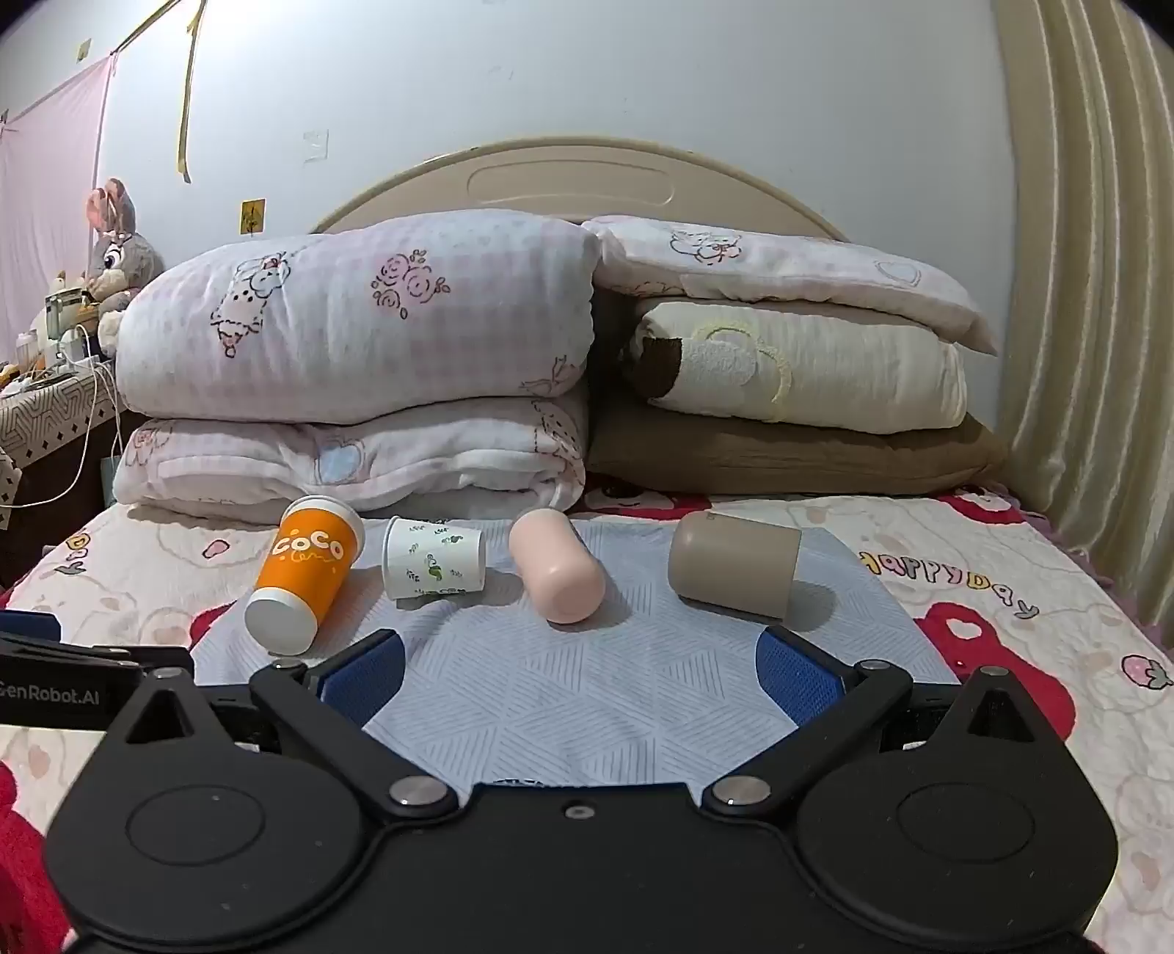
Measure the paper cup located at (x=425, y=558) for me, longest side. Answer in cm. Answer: 8.7 centimeters
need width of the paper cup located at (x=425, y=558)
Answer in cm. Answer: 5.9 centimeters
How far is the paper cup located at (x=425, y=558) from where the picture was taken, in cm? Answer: 44.0 centimeters
